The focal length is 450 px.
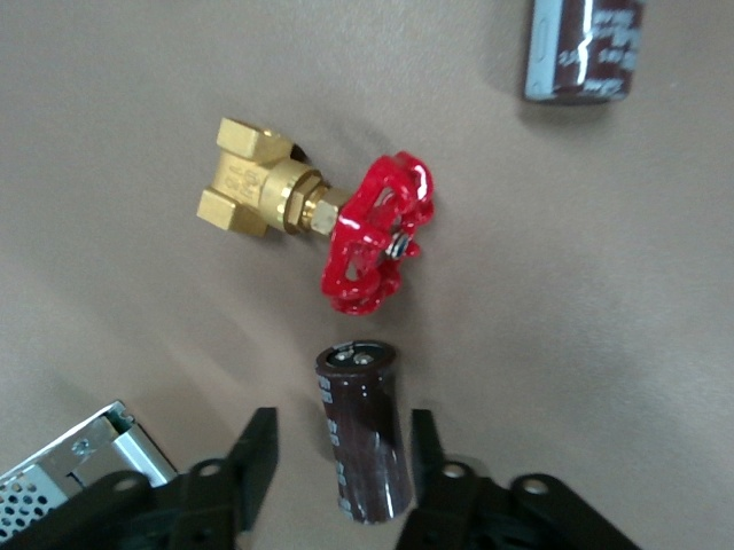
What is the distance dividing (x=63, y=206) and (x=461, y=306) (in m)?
0.162

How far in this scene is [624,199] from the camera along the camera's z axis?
150 millimetres

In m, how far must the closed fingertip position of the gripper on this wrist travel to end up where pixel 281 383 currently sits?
0.038

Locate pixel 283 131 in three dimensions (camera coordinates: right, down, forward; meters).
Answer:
(-0.031, -0.053, 0.159)

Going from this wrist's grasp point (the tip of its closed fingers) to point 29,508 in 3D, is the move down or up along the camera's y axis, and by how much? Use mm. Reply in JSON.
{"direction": "down", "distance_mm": 24}

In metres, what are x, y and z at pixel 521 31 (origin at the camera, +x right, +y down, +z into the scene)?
(0.048, -0.080, 0.141)

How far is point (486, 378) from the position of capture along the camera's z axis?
17.2 centimetres

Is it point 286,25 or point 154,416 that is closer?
point 286,25

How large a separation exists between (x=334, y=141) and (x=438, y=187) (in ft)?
0.132

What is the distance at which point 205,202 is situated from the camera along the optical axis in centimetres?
14.6

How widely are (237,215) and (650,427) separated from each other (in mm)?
171

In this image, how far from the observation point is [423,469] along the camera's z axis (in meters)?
0.123

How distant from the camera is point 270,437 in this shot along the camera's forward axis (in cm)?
15.1

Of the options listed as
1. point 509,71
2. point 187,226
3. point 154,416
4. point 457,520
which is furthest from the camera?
point 154,416

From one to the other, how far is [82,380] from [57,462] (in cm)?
3.8

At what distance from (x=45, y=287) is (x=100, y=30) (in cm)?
10.5

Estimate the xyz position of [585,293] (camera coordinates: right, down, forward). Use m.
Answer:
(0.077, 0.005, 0.159)

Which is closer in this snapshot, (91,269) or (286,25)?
(286,25)

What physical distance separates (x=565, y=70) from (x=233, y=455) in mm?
141

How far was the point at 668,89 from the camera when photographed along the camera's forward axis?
0.140 metres

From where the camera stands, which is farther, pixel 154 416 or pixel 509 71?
pixel 154 416

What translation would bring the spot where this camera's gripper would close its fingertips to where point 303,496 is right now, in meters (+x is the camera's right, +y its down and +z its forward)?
(-0.020, 0.034, 0.032)

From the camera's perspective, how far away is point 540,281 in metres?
0.160

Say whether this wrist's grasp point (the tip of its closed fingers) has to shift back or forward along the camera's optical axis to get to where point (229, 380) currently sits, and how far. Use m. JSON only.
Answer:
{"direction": "forward", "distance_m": 0.022}

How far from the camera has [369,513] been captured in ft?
0.519

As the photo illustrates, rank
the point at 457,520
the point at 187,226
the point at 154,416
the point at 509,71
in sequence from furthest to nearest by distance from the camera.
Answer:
the point at 154,416 > the point at 187,226 > the point at 509,71 > the point at 457,520

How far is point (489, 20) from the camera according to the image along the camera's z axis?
0.142 meters
